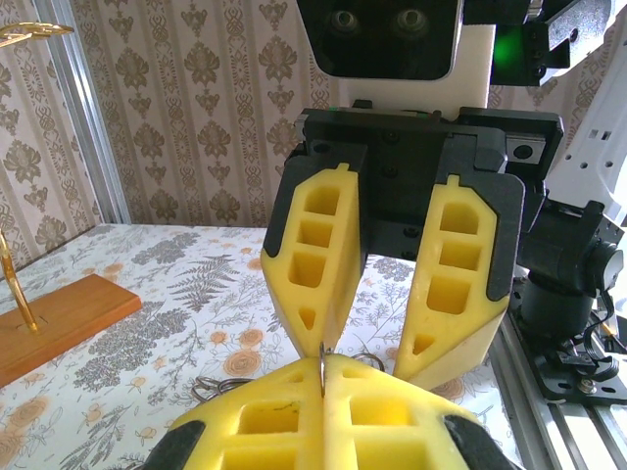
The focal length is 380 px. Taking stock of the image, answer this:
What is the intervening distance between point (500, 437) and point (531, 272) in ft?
0.558

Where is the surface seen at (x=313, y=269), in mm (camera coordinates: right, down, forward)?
(-1, 11, 120)

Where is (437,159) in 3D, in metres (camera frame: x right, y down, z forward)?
(0.043, -0.027, 0.135)

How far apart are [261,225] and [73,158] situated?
1.270 feet

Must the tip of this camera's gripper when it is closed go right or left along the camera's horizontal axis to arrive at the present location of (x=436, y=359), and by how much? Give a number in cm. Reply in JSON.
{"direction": "right", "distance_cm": 2.9}

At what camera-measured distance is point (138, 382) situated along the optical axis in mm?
386

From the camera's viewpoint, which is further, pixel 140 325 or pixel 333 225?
pixel 140 325

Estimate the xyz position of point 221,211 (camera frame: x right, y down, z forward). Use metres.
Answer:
(-0.198, -0.051, 0.795)

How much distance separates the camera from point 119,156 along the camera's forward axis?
78.8cm

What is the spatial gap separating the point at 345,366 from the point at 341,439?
0.025 m

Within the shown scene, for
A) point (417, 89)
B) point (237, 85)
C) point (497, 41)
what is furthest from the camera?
point (237, 85)

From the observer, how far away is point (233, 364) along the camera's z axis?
402 millimetres

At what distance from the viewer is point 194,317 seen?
0.480 m

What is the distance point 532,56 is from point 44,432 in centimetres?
46.8

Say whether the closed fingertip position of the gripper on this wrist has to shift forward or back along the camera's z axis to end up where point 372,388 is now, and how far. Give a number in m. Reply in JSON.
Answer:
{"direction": "back", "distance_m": 0.021}

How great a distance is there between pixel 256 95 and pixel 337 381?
0.671 metres

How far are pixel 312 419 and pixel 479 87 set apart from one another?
0.395ft

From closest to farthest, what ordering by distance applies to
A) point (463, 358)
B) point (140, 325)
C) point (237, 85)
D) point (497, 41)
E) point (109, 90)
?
point (463, 358) → point (497, 41) → point (140, 325) → point (237, 85) → point (109, 90)

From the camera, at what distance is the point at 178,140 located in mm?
746

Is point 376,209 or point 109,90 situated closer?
point 376,209

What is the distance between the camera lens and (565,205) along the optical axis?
0.346 metres

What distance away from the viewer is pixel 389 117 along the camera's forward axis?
138mm

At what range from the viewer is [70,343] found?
1.437 ft

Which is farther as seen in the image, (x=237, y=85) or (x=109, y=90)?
(x=109, y=90)

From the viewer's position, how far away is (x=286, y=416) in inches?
2.85

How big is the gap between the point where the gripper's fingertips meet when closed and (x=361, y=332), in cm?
35.7

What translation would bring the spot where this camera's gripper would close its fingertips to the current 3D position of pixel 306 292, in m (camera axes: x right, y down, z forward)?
(-0.005, -0.018, 0.019)
